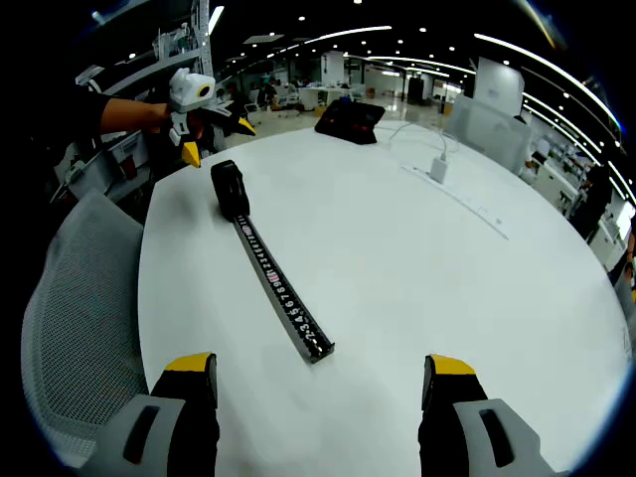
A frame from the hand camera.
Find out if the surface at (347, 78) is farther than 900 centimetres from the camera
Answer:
nope
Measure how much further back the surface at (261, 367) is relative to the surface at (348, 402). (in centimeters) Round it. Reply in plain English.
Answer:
About 2 centimetres further away.
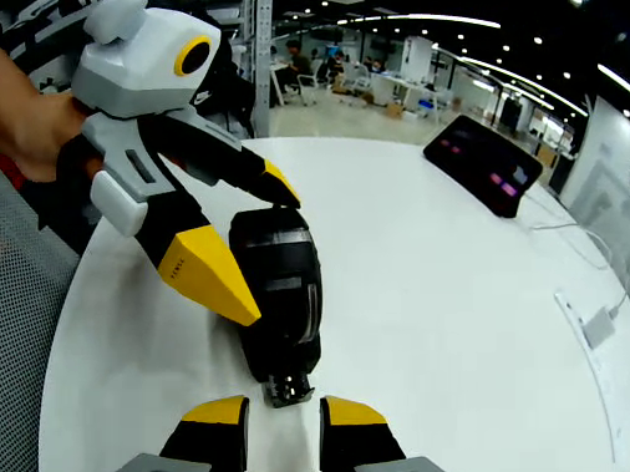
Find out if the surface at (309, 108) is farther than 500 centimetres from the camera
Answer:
nope
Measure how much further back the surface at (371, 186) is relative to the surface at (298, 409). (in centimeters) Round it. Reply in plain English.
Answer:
About 23 centimetres further away.
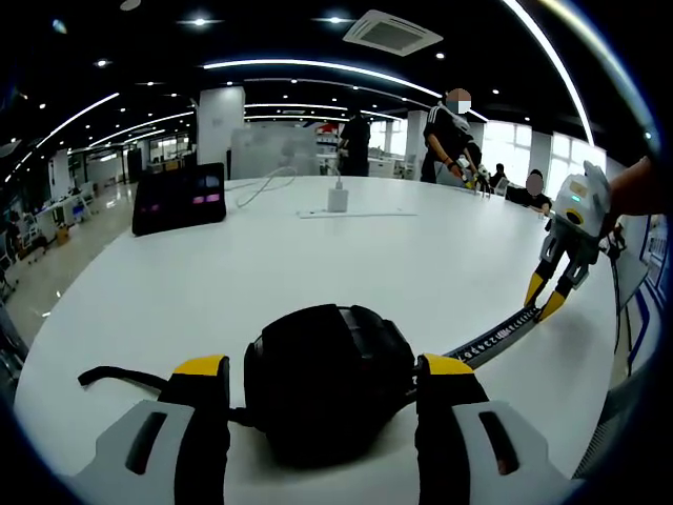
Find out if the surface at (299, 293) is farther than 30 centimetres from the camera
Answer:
nope
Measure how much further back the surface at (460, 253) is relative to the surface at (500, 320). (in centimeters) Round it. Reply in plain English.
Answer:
About 16 centimetres further away.
